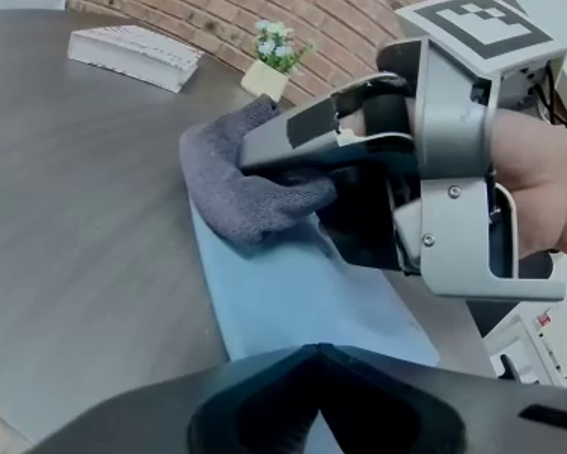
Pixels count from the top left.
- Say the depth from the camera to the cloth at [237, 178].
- 143 mm
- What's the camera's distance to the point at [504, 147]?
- 83 mm
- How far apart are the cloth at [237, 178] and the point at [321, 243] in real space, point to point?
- 85 mm
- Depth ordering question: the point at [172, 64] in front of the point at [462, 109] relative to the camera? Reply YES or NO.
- NO
